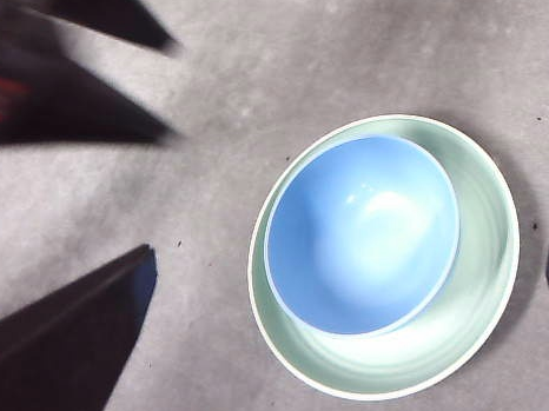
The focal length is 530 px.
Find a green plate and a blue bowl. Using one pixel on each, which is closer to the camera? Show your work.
Green plate: at (482, 240), depth ≈ 36.2 cm
Blue bowl: at (358, 234), depth ≈ 39.9 cm
Compare the depths: 36.2 < 39.9
Closer to the camera: green plate
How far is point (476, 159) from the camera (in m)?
0.371
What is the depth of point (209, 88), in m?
0.550
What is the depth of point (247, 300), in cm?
41.5
